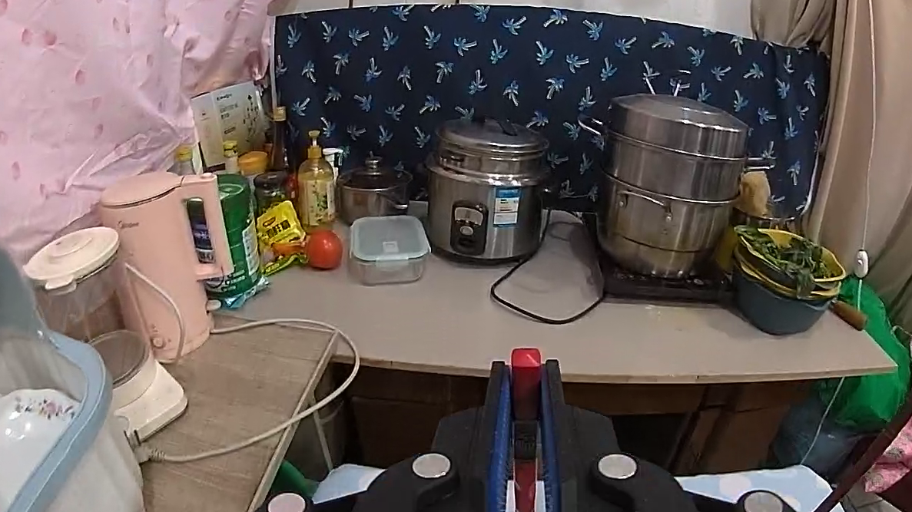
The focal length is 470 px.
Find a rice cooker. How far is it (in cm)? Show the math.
Position in the image: (486, 166)
Edge pixels: (428, 190), (542, 190)
Span in the image = 542 − 428 = 114 px
Real span ≈ 22.6 cm
Distance from the camera = focal length × real span / span in the image = 470 × 22.6 / 114 = 93.2 cm
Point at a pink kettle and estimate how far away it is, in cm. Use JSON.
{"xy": [149, 212], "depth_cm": 46.5}
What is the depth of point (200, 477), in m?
0.383
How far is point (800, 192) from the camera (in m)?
1.067
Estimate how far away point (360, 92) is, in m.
1.088
